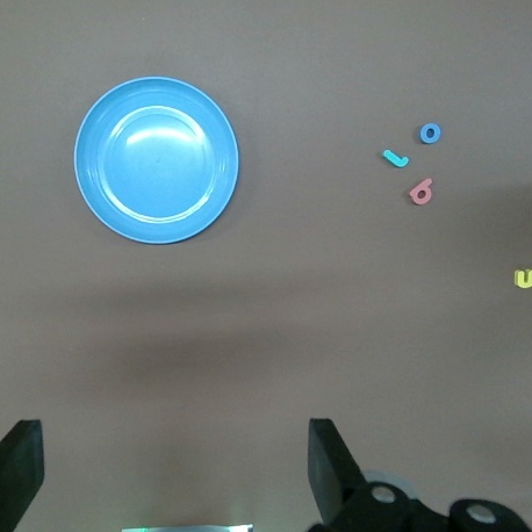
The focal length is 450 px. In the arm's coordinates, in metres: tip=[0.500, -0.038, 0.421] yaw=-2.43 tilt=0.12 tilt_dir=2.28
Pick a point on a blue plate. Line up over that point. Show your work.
Blue plate: at (157, 151)
Where the gripper would land: (197, 237)
Error right in the image ≈ -0.048 m
Error up in the image ≈ 0.109 m
Image right, in the arm's axes = (cos(yaw), sin(yaw)) = (cos(-2.43), sin(-2.43)) = (-0.757, -0.653)
Image up, in the arm's axes = (-sin(yaw), cos(yaw)) = (0.653, -0.757)
Move = error right · image right + error up · image up = -0.048 · (-0.757, -0.653) + 0.109 · (0.653, -0.757) = (0.108, -0.051) m
New position = tip + move = (0.500, -0.038) + (0.108, -0.051) = (0.608, -0.089) m
Distance to move = √(0.108² + (-0.051)²) = 0.119 m
Lined up before moving (within 0.02 m)? 0.119 ≥ 0.02, so no
